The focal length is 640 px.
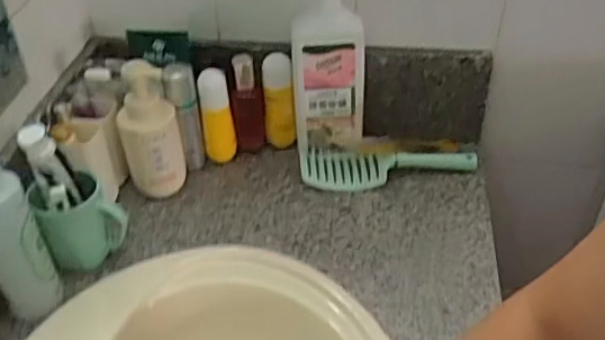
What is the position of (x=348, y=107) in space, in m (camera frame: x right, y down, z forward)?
(0.064, -0.088, 0.909)

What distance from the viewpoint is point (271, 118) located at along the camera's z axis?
95.4cm

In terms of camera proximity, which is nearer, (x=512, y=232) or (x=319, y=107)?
(x=319, y=107)

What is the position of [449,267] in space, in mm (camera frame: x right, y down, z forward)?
(183, 122, 803)

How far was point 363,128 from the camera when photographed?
94.5 cm

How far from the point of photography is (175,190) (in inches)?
35.45

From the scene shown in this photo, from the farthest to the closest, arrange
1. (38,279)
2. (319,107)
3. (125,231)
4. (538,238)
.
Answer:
(538,238)
(319,107)
(125,231)
(38,279)

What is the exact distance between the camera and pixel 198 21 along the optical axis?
3.345 ft

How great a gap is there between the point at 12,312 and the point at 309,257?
1.177 feet

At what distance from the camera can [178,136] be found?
0.878 m

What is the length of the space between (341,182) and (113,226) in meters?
0.316

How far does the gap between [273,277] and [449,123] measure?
1.261 ft

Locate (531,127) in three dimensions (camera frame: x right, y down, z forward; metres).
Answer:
(0.343, -0.063, 0.962)

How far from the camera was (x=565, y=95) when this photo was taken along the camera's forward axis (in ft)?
3.056

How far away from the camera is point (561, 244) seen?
3.375ft

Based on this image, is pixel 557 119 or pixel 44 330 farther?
pixel 557 119

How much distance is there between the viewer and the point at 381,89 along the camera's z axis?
0.930 meters

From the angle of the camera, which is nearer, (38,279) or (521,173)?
(38,279)

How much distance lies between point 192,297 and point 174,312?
2.8 cm

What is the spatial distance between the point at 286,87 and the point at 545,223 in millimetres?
465

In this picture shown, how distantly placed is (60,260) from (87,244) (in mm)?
38

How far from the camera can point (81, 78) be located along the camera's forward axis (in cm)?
88.5

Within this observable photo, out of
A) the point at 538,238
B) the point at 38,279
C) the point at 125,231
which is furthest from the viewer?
the point at 538,238
